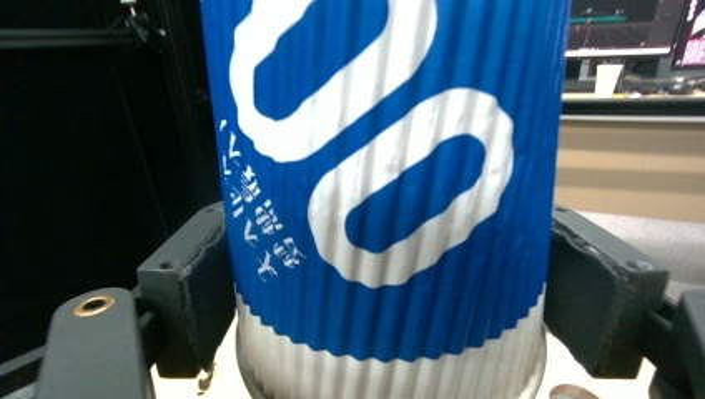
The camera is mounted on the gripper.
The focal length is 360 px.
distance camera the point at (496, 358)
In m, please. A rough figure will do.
It's about 0.06 meters away.
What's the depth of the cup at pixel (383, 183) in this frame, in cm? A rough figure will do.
Around 5 centimeters.
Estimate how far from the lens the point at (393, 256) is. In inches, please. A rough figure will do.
The camera is 2 inches from the point at (393, 256).
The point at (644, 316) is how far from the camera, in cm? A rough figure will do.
Estimated at 6 centimeters.
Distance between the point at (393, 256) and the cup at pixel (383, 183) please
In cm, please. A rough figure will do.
I'd say 1 centimeter.
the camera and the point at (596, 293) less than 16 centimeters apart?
Yes.
